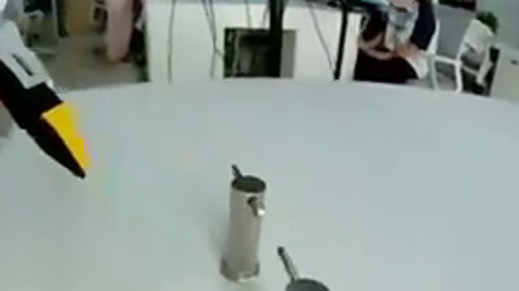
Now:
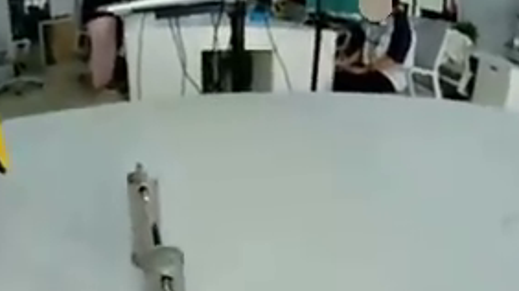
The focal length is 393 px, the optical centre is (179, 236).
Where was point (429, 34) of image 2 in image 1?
[452, 22]
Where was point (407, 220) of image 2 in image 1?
[475, 229]
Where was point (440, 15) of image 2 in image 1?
[459, 3]
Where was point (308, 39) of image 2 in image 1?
[334, 21]
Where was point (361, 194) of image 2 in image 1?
[430, 199]
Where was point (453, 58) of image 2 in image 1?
[474, 47]
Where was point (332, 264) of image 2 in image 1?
[419, 276]
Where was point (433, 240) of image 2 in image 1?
[500, 252]
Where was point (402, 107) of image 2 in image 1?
[445, 103]
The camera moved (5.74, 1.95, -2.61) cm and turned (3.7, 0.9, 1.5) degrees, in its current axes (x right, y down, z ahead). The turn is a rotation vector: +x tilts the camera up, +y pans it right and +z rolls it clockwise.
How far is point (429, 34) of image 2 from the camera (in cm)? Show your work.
Match in image 1: (452, 22)
Lens distortion: too large to triangulate
Depth ~ 192.1 cm
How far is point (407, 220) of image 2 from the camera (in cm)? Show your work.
Match in image 1: (475, 229)
Lens distortion: too large to triangulate
Depth ~ 31.0 cm
